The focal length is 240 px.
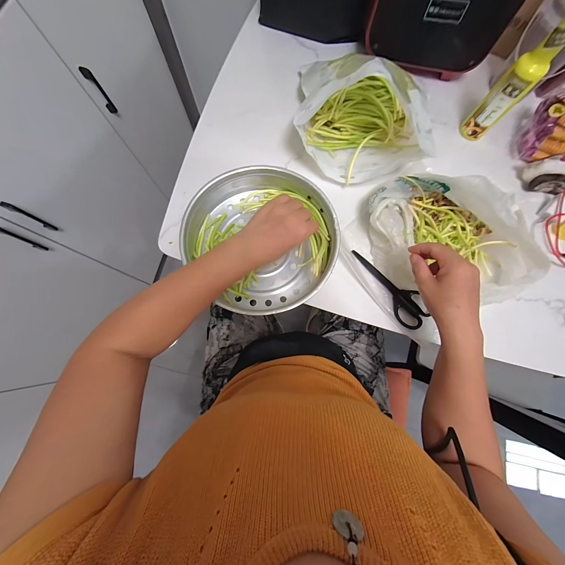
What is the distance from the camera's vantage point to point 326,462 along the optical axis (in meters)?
0.22

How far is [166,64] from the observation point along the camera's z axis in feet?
2.86

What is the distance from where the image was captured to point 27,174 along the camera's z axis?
1.756 feet

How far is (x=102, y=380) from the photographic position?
0.22m

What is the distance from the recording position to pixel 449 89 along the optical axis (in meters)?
0.58

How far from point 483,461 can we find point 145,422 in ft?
3.99

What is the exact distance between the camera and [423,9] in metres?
0.46

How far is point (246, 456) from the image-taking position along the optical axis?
0.21 meters

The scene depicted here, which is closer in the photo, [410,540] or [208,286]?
[410,540]

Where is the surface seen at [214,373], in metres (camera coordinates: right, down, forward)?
(-0.162, 0.217, 0.575)

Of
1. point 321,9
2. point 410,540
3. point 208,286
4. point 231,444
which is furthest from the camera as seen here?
point 321,9

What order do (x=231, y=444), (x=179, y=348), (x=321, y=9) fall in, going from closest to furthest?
(x=231, y=444) < (x=321, y=9) < (x=179, y=348)

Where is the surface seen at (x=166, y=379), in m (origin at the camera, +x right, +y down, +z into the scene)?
(-0.553, 0.463, 1.155)

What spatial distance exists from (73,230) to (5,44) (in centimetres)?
37.5

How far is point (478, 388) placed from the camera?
0.997ft

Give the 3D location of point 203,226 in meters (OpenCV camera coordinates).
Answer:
(-0.148, -0.105, 0.454)

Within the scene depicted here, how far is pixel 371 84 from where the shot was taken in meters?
0.45

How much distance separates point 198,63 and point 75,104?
0.57 meters

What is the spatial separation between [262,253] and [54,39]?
0.70 m

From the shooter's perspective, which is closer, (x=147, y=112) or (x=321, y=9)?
(x=321, y=9)

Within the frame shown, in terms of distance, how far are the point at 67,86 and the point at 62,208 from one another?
282 millimetres

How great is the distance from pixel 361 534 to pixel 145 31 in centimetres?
122.1

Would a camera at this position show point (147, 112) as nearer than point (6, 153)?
No
